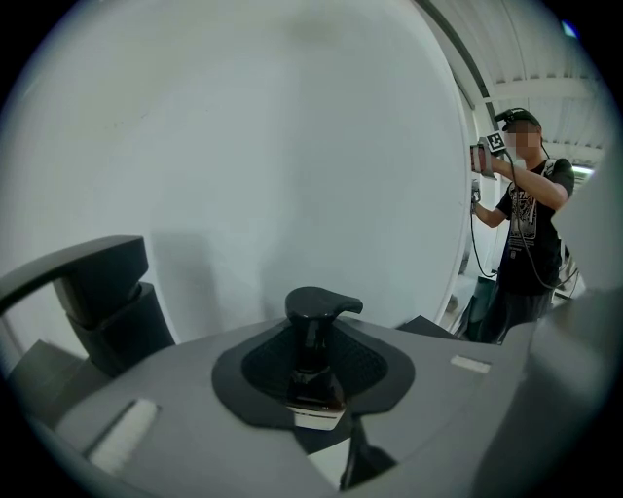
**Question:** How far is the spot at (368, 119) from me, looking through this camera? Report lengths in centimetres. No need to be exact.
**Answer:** 12 centimetres.

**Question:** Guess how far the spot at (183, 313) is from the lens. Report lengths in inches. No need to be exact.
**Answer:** 4 inches.

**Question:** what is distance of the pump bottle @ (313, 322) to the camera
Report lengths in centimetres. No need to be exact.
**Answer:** 9 centimetres.

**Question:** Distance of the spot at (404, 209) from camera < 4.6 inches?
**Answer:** Nope.

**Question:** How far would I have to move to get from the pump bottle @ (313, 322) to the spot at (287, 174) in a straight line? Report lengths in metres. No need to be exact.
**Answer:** 0.11 metres.

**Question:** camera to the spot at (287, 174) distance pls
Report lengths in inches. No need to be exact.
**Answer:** 4 inches.

